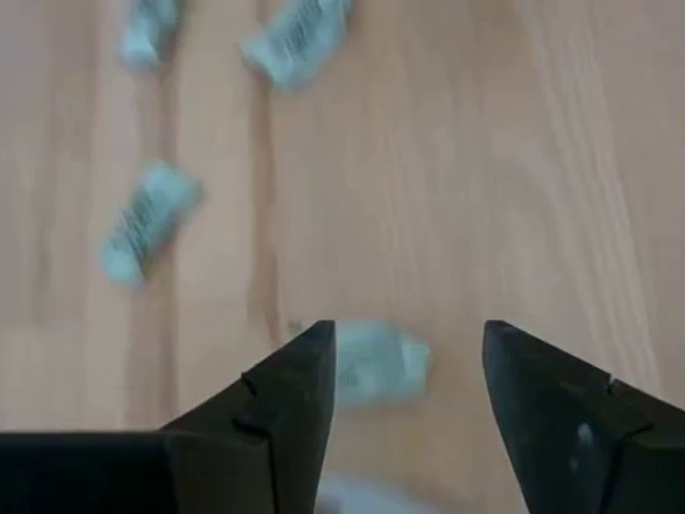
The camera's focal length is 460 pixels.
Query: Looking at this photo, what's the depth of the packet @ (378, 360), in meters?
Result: The packet @ (378, 360) sits about 0.180 meters away.
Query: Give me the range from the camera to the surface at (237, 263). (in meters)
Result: 0.205 meters from the camera.
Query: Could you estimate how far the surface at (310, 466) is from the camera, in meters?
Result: Close to 0.080 meters.
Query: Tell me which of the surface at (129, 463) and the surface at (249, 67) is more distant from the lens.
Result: The surface at (249, 67) is the farther one.
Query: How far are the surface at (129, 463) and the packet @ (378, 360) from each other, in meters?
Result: It's about 0.150 meters.
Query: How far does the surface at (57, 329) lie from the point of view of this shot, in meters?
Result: 0.222 meters.
